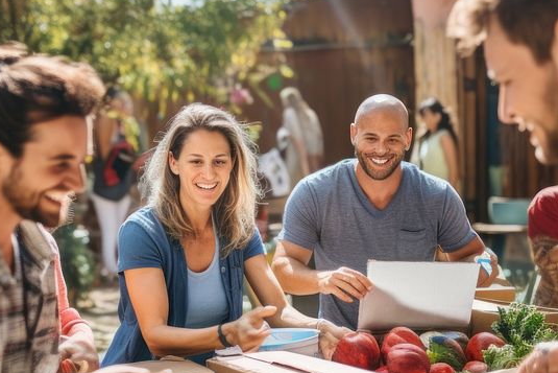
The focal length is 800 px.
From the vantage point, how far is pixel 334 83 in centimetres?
1257

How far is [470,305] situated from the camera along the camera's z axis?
9.57 feet

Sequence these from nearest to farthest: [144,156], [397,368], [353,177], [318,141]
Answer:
[397,368] → [353,177] → [144,156] → [318,141]

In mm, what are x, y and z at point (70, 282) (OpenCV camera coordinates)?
(-2091, 962, 7917)

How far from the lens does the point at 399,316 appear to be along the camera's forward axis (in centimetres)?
294

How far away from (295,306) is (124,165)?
409cm

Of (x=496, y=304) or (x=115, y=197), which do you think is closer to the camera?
(x=496, y=304)

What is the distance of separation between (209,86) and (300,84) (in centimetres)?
313

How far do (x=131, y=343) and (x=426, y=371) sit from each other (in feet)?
3.46

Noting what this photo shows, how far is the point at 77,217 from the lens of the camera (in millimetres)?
10266

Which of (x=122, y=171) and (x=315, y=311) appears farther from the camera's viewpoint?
(x=122, y=171)

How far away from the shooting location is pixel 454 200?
381 cm

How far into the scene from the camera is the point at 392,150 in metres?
3.67

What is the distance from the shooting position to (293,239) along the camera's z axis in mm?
3766

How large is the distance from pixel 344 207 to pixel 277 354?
1.48m

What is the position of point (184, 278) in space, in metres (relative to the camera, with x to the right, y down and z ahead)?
(-0.36, 0.34, 2.98)

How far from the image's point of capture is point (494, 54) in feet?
4.59

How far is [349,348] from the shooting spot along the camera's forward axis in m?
2.57

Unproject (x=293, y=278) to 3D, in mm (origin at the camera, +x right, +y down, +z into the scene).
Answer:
(63, 407, 3563)

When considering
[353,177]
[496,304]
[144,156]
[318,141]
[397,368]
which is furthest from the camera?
[318,141]

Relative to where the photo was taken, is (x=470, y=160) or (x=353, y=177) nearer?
(x=353, y=177)

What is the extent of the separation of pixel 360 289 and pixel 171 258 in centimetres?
71

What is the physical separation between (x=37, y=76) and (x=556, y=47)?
95cm
